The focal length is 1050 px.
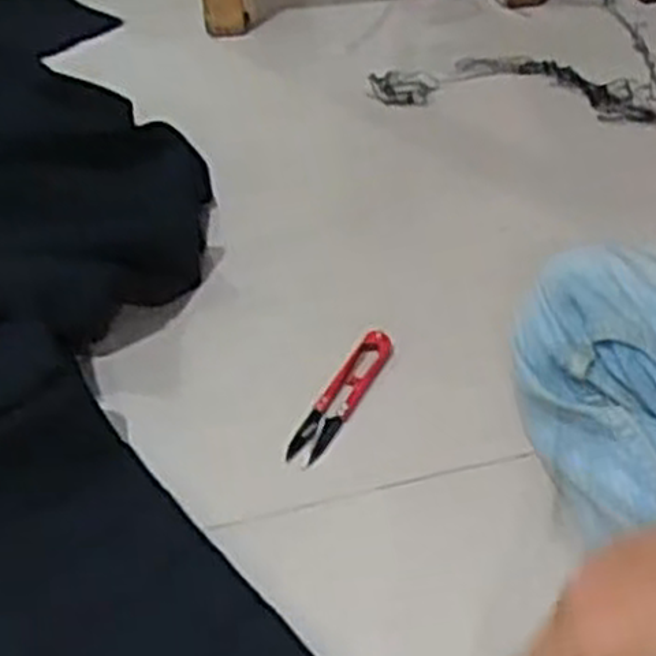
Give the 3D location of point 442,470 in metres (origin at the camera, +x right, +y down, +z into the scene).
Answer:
(0.066, 0.082, 0.593)

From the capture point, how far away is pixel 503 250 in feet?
2.432

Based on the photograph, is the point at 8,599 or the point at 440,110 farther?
the point at 440,110

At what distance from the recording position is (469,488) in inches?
22.95

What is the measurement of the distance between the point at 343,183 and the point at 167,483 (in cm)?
30.0

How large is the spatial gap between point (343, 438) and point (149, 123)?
0.325 metres

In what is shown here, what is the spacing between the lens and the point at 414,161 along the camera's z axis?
82.1cm

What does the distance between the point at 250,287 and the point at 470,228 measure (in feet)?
0.544

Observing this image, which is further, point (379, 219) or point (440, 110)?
point (440, 110)

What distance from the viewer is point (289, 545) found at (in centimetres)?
56.5

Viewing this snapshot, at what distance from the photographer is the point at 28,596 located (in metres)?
0.561

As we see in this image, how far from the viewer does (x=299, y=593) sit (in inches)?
21.46

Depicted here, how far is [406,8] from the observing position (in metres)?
0.978

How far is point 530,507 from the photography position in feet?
1.865

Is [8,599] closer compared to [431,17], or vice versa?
[8,599]

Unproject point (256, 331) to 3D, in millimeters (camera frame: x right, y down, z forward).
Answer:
(-45, 3, 696)

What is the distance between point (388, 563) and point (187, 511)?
0.115 m

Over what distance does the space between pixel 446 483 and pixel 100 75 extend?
46.7 cm

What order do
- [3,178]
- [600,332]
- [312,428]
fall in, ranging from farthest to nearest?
[3,178], [312,428], [600,332]

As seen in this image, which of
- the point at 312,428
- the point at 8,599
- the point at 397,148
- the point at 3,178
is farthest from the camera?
the point at 397,148

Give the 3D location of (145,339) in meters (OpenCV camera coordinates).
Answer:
(-0.114, 0.008, 0.689)

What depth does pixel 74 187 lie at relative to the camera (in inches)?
29.37

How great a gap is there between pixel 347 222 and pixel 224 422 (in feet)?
0.662
